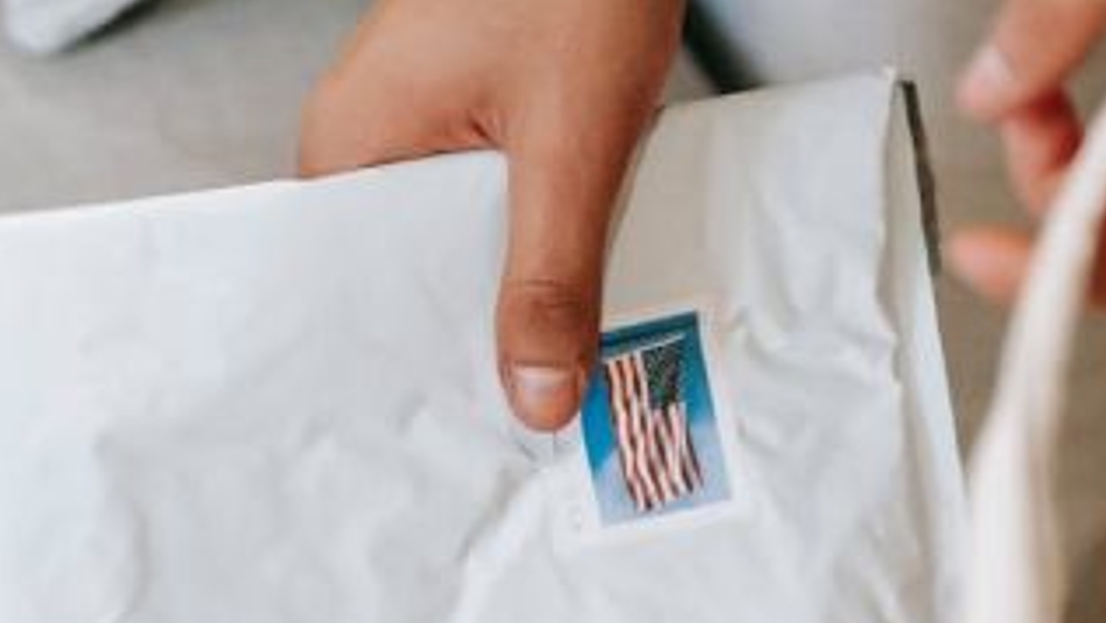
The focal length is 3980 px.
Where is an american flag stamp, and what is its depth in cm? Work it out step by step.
Pixel: (652, 425)
Endpoints: (649, 519), (656, 320)
Size in pixels = sqrt((656 - 649)^2 + (519 - 320)^2) = 199 px
Actual size: about 2.4 cm
Depth = focal length * actual size / size in pixels = 3980 * 2.4 / 199 = 48.0 cm
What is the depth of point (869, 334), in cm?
48.5
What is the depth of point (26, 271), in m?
0.466
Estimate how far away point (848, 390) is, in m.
0.485
